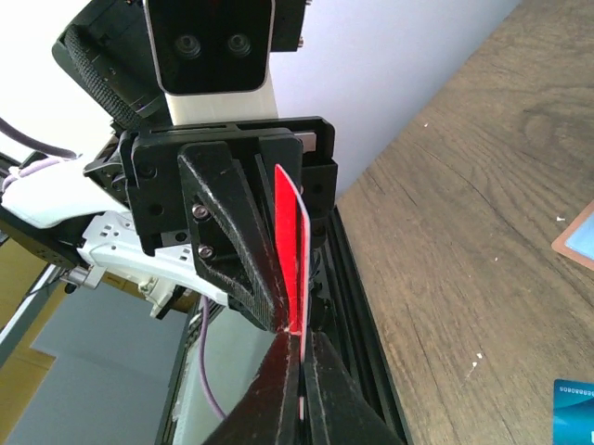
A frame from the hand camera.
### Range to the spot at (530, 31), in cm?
47.5 cm

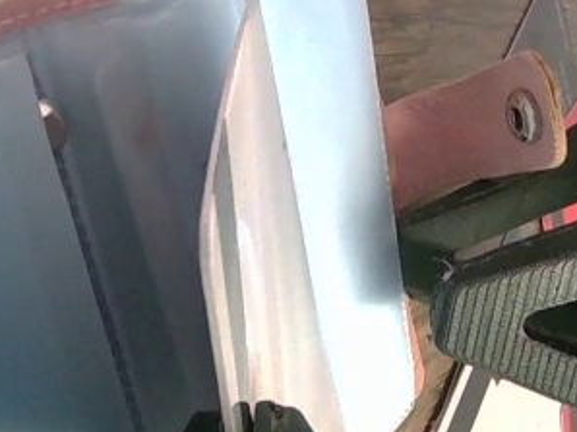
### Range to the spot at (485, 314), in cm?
13.7 cm

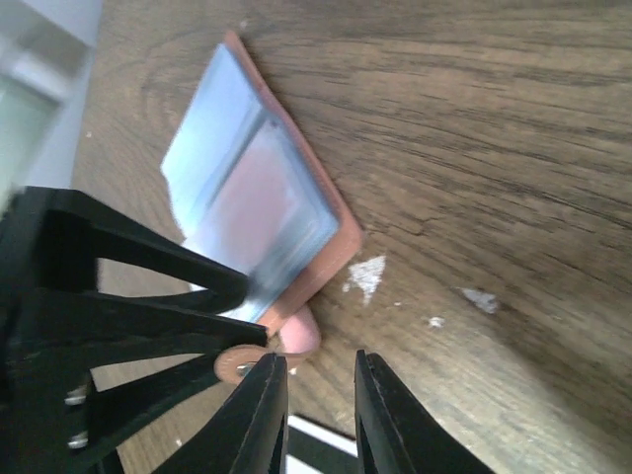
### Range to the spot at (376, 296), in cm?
13.8 cm

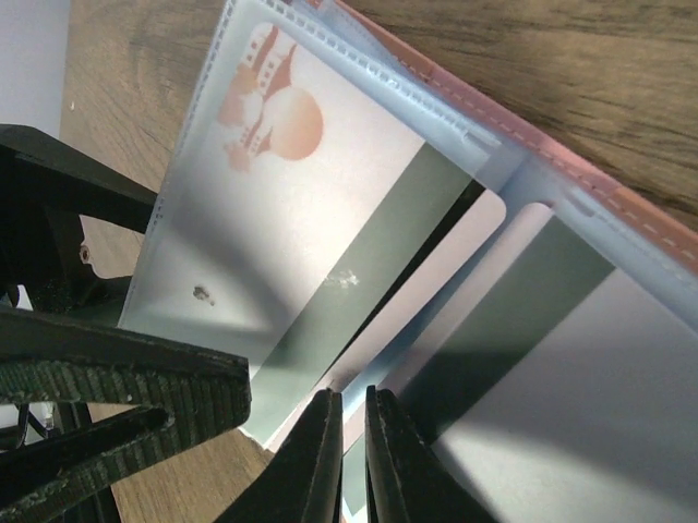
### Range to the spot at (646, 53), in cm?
6.5 cm

